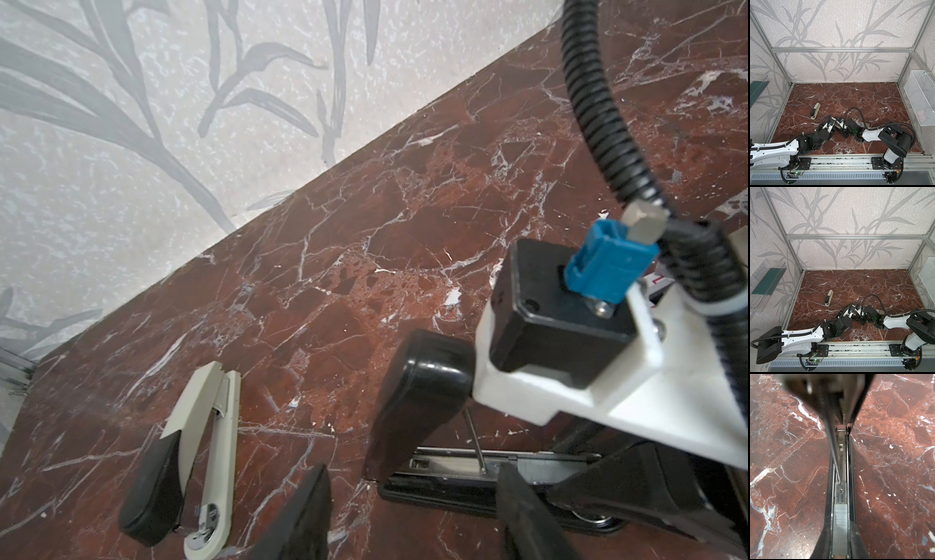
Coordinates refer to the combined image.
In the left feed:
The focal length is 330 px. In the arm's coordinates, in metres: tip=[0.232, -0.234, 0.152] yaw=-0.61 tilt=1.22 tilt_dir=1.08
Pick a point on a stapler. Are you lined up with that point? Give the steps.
Stapler: pixel (417, 398)
Going straight down, the gripper lands at: (485, 551)
Offset right in the image ~ 0.001 m
Offset up in the image ~ 0.027 m
Image right, in the arm's axes = (cos(yaw), sin(yaw)) = (cos(-0.61), sin(-0.61)) = (0.820, -0.573)
Image up, in the arm's axes = (-sin(yaw), cos(yaw)) = (0.573, 0.820)
Move = offset right * image right + offset up * image up = 0.001 * (0.820, -0.573) + 0.027 * (0.573, 0.820) = (0.016, 0.022) m
Target = tip + move = (0.232, -0.234) + (0.016, 0.022) = (0.248, -0.212) m
Distance to move = sqrt(0.016**2 + 0.022**2) = 0.027 m
Lined up (within 0.02 m)? 0.027 >= 0.02, so no
